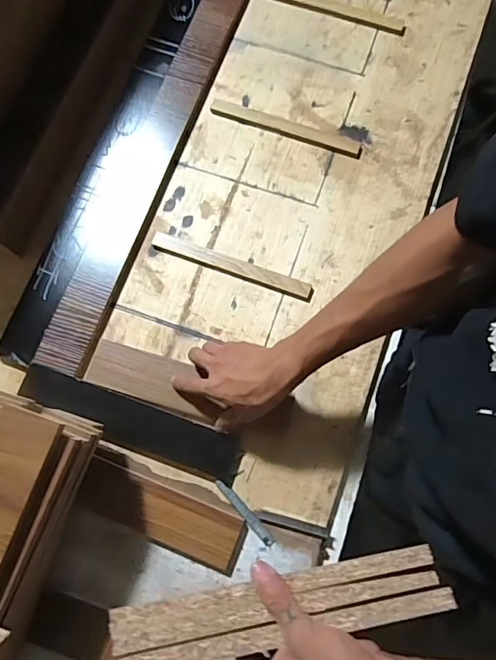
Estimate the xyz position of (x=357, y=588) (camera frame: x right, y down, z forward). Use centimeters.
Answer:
(9.1, 21.5, 39.3)

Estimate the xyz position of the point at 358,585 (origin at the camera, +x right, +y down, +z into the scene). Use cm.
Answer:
(9.2, 21.3, 39.4)

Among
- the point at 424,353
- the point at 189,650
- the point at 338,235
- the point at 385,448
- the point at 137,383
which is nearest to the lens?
the point at 189,650

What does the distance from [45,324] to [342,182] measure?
47.0 centimetres

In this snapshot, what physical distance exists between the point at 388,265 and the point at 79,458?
1.188 ft

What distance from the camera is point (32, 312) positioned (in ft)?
2.117

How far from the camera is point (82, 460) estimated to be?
48.8cm

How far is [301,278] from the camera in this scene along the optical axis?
2.210ft

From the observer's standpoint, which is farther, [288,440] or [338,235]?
[338,235]

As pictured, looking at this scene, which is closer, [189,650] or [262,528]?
[189,650]

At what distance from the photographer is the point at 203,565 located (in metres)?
0.584

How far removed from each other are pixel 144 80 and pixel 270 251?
0.342 metres

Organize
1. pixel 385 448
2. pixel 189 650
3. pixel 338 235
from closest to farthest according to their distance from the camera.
pixel 189 650
pixel 385 448
pixel 338 235

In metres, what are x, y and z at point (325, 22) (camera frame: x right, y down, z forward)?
(0.126, -0.501, 0.770)

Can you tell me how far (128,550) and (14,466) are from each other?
0.711 ft

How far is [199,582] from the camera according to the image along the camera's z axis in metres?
0.577

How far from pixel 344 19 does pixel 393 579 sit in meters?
0.810

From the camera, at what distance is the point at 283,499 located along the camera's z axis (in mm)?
604

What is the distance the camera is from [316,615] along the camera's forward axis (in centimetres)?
37.8

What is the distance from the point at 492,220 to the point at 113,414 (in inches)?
19.13

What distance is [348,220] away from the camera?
2.259 feet

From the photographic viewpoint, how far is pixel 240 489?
0.605 metres
